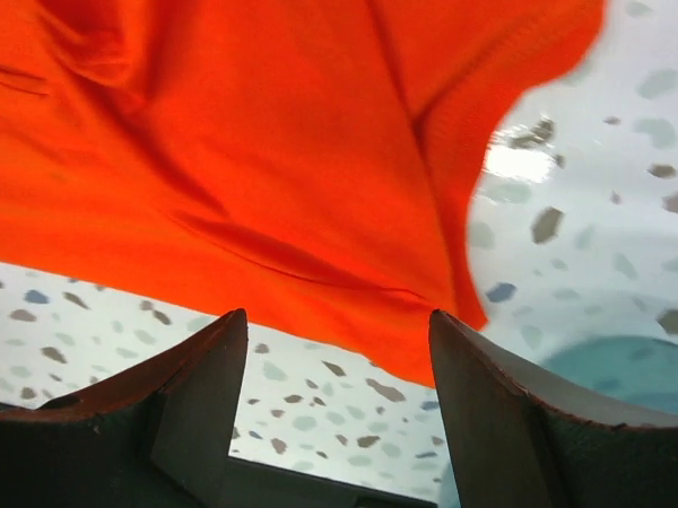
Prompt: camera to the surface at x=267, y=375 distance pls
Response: 31.2 centimeters

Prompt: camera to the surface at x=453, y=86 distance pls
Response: 18.9 centimeters

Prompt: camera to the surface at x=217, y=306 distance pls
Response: 27.7 centimeters

